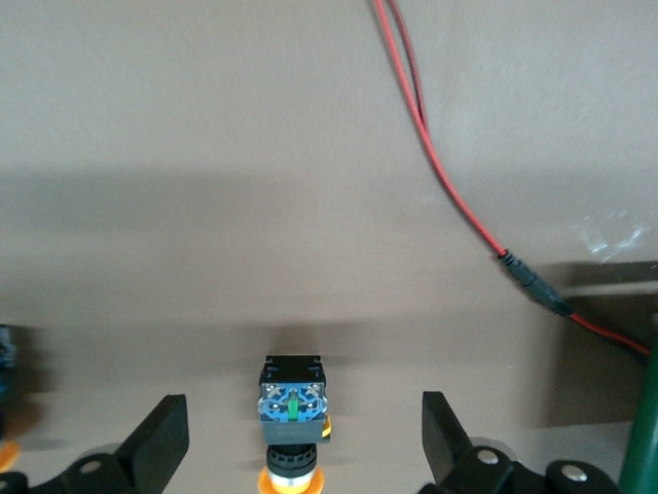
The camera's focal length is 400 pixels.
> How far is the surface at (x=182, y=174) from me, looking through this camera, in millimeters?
Its depth is about 201 mm.
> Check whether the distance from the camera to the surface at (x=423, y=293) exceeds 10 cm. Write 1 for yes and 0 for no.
1
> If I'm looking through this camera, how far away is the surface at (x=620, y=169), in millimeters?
Estimated at 224 mm.
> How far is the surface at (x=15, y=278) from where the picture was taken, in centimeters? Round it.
21 cm, roughly.
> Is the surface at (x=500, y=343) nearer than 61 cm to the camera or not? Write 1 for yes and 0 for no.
1
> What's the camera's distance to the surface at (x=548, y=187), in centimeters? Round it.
The surface at (x=548, y=187) sits about 22 cm away.
